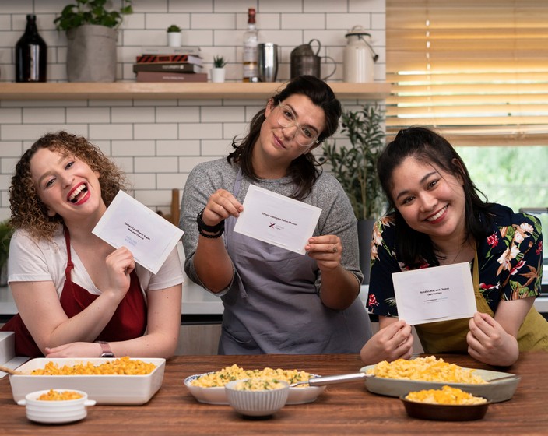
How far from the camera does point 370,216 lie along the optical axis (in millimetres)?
3627

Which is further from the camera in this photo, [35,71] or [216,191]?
[35,71]

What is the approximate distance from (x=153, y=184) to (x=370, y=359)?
2.29 metres

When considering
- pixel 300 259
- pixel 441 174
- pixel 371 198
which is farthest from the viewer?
pixel 371 198

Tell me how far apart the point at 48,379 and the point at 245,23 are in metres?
2.73

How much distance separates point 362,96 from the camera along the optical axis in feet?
12.5

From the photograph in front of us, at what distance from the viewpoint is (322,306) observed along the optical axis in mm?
2332

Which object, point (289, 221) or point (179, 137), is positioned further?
point (179, 137)

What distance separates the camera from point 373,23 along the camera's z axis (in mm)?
3820

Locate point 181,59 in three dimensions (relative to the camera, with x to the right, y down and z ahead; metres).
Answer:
(-0.48, -0.82, 3.66)

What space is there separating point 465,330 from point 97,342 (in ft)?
3.35

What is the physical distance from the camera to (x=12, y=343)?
2016 millimetres

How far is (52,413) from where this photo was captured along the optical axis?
1338 millimetres

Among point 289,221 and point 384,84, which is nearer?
point 289,221

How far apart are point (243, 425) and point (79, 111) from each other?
9.40 feet

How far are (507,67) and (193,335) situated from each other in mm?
2331

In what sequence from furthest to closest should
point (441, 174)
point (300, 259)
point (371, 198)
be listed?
1. point (371, 198)
2. point (300, 259)
3. point (441, 174)

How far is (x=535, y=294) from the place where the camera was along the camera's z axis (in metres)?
1.93

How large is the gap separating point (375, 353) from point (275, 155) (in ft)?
2.44

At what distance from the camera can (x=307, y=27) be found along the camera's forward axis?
3.81 m

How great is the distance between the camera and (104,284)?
2.01 m

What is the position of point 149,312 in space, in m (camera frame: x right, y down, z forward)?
(-0.36, 0.27, 2.04)

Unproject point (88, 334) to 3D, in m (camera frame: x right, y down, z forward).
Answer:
(-0.50, 0.31, 1.89)
